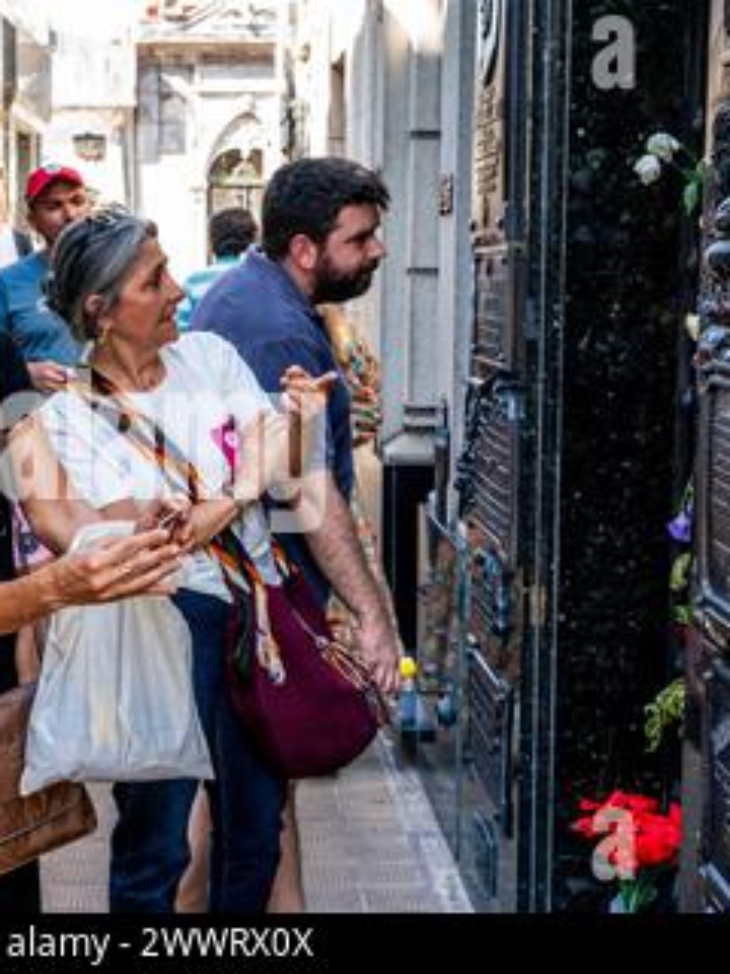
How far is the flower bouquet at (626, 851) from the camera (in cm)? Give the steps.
Edge pixels: (623, 790), (623, 913)
Real span ≈ 27.3 cm
Apparent span = 913 − 790 = 123 px
Focal length ≈ 2010 px
Distance = focal length × real span / apparent span = 2010 × 27.3 / 123 = 446.1 cm
